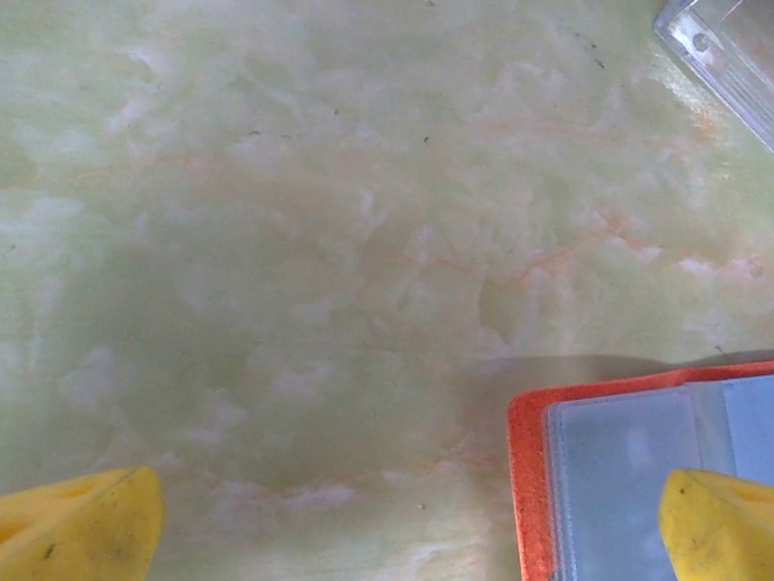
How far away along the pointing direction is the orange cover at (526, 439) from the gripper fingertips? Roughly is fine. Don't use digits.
four centimetres

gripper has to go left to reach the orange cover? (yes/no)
no

